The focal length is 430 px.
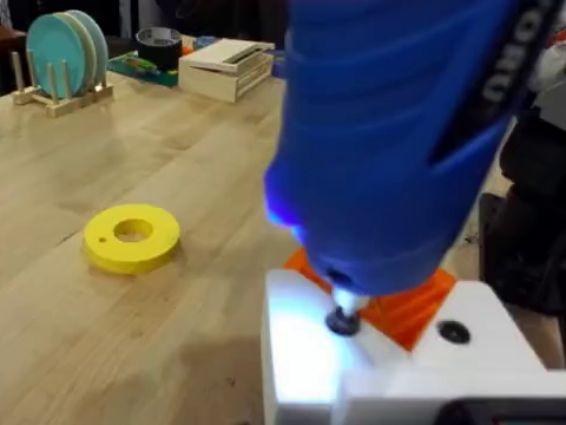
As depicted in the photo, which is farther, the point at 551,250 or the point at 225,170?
the point at 225,170

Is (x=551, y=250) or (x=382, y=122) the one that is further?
(x=551, y=250)

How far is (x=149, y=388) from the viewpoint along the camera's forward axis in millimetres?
292

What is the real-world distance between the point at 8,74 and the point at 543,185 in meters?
1.725

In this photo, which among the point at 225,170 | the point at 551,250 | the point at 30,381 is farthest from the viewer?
the point at 225,170

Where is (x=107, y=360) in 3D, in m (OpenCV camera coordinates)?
(-0.128, 0.108, 0.304)

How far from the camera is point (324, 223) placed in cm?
11.9

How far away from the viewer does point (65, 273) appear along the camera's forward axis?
365 mm

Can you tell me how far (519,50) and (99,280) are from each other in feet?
1.159

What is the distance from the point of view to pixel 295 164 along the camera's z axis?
11.6cm

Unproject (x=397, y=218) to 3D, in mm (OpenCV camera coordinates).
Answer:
(29, 2, 113)

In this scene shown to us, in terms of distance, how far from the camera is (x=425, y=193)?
0.110 metres

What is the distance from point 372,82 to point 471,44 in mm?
21

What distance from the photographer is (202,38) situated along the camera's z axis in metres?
1.000

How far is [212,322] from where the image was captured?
34.9 cm

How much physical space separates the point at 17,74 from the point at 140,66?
0.207 metres

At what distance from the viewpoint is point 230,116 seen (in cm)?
69.5
